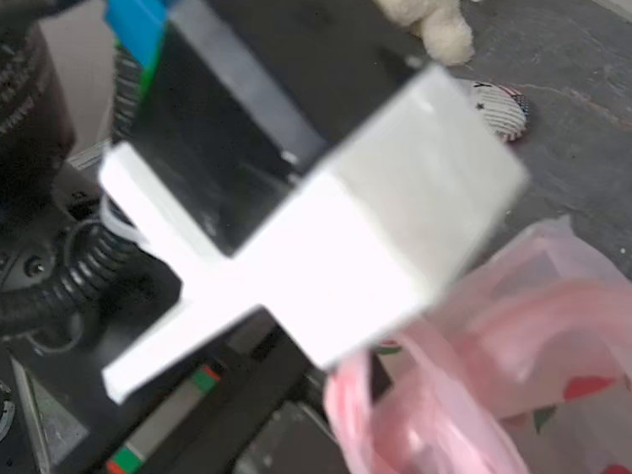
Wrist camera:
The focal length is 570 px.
What's the camera depth reading for the spot at column 323, row 246, in mm?
=> 69 millimetres
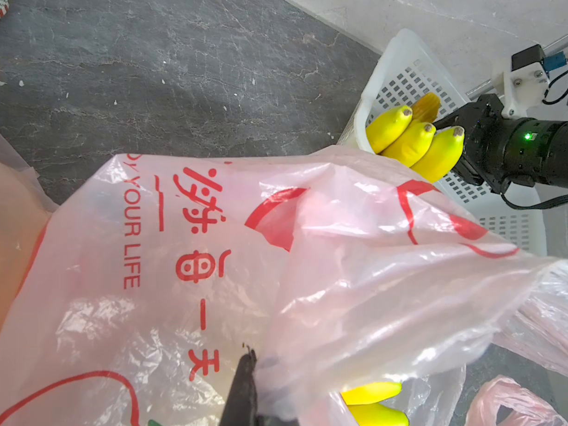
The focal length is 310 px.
What's the camera depth reading for the spot at column 178, row 28, in mm?
=> 345 millimetres
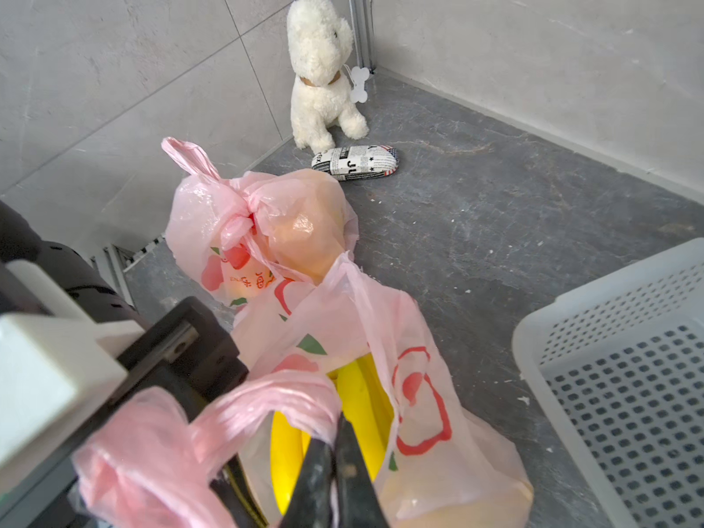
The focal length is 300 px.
What's the camera depth reading for the spot at column 5, row 388, in mm?
=> 49 millimetres
